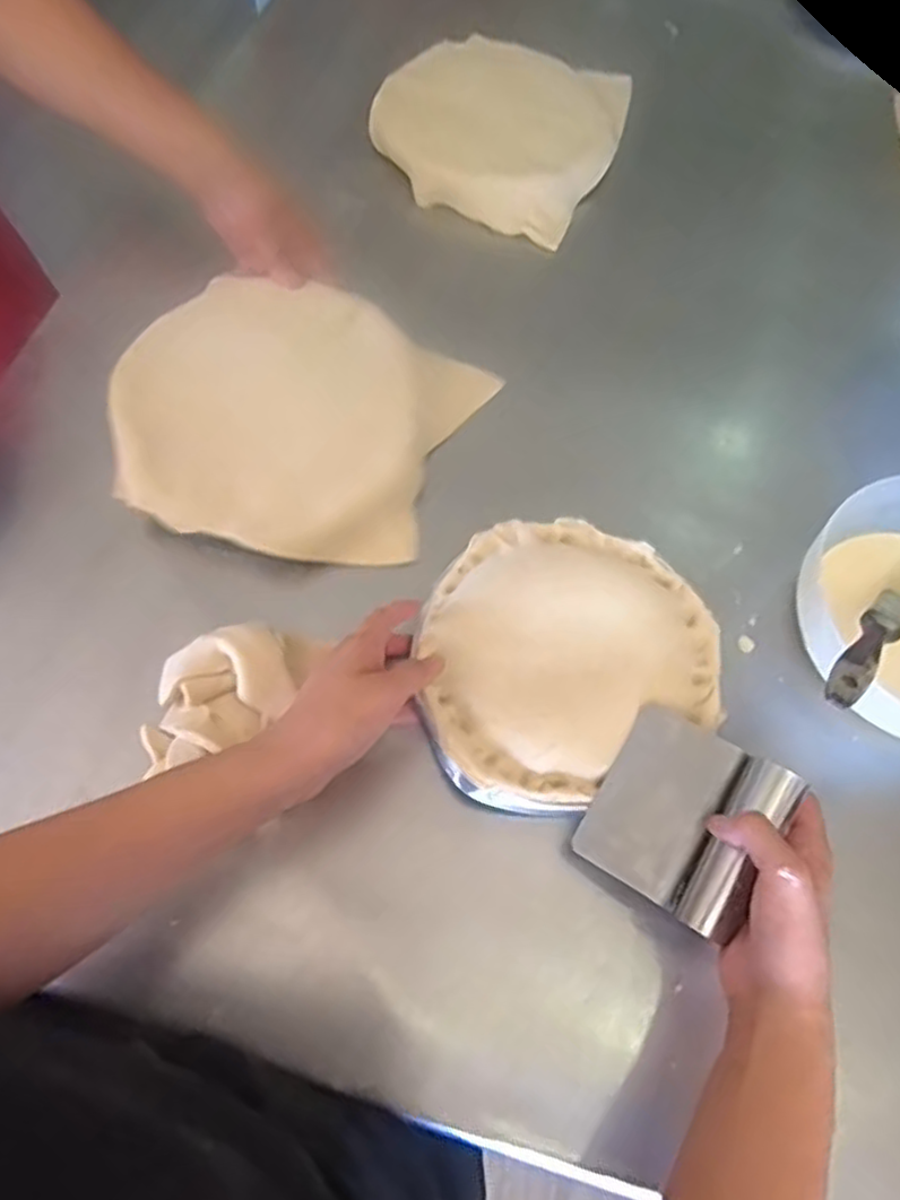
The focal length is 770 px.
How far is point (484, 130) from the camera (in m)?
0.708
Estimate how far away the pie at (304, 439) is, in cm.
54.9
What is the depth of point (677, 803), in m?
0.420
